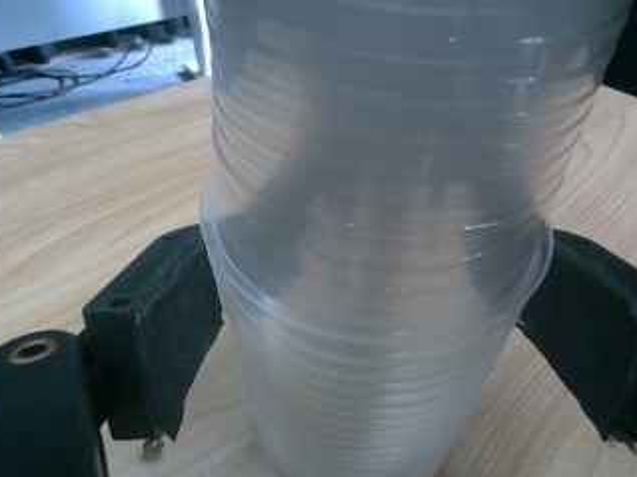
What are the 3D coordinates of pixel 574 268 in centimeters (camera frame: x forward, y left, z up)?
(8.3, -5.0, -0.6)

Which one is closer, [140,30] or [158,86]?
[158,86]

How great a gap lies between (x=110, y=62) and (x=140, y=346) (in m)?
2.015

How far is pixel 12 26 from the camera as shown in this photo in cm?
123.9

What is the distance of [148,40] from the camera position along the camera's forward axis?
1.908 metres

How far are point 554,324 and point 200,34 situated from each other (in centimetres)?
166.9

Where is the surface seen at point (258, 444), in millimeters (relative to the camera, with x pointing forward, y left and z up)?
(151, 21, -72)

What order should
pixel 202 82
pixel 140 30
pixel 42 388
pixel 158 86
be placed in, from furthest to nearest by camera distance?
1. pixel 140 30
2. pixel 158 86
3. pixel 202 82
4. pixel 42 388

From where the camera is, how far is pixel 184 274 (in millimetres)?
82

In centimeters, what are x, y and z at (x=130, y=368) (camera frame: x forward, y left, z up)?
(6.9, 3.0, -2.1)

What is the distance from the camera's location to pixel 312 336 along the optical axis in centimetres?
7.5

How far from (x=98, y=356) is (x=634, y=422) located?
9.0cm

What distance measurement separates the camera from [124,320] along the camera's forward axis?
0.067 metres

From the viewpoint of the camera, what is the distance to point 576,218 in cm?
24.0

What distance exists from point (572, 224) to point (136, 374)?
0.240 metres

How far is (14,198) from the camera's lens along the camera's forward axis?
246 millimetres

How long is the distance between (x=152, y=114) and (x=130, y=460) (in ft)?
0.792

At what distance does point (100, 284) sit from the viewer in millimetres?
202

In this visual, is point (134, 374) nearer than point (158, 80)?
Yes

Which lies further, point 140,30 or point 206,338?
point 140,30

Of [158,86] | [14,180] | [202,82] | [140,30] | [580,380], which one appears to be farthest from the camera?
[140,30]

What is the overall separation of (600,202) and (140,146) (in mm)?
287

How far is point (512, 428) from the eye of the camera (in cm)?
15.5
